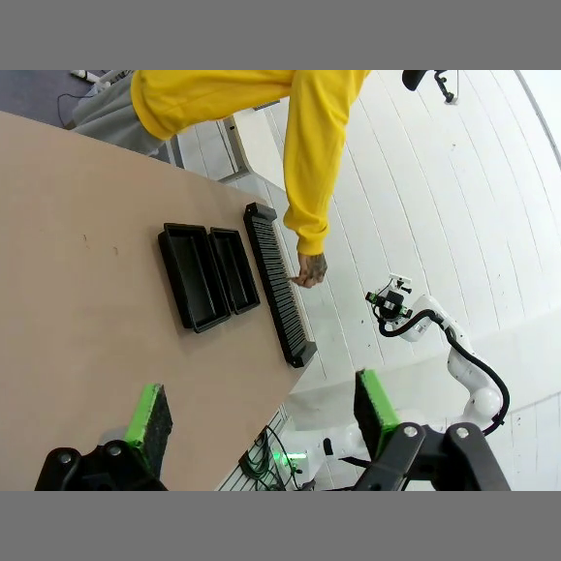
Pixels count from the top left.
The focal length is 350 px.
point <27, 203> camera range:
1.1 feet.
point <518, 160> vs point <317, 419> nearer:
Point <518, 160>.
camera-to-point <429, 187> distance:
6.2 feet.
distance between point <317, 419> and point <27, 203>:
7.2 feet.
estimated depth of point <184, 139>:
8.1 feet.
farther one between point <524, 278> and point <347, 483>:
Point <347, 483>.
